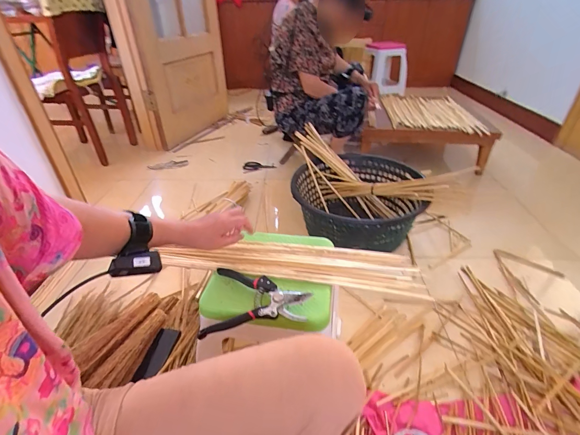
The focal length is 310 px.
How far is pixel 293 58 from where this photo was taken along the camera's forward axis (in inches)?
57.24

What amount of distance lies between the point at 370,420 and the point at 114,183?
1.751 m

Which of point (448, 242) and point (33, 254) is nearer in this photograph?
point (33, 254)

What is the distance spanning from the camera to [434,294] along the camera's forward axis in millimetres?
973

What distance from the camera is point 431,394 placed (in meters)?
0.730

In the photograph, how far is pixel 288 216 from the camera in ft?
5.226

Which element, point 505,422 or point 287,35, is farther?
point 287,35

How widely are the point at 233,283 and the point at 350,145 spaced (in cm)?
152.8

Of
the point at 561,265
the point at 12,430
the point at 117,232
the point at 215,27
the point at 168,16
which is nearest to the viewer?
the point at 12,430

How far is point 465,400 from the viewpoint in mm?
717

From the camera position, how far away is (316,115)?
1519 millimetres

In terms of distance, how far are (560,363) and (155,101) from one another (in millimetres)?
2129

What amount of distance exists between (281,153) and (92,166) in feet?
3.828

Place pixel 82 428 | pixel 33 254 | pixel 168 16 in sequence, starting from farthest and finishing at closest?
pixel 168 16
pixel 82 428
pixel 33 254

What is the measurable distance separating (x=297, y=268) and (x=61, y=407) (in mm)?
416

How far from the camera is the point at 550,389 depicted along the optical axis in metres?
0.691

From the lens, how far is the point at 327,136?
5.946 ft

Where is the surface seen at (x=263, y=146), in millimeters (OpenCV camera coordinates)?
(-177, -474, 2091)

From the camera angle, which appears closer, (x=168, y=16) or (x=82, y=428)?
(x=82, y=428)

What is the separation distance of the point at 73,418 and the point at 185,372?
0.131 m

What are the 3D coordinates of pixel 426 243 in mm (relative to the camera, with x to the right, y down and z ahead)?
(548, 104, 1253)

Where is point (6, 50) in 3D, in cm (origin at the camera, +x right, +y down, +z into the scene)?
(-85.2, -50.2, 93.9)

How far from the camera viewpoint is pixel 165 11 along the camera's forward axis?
1853 mm
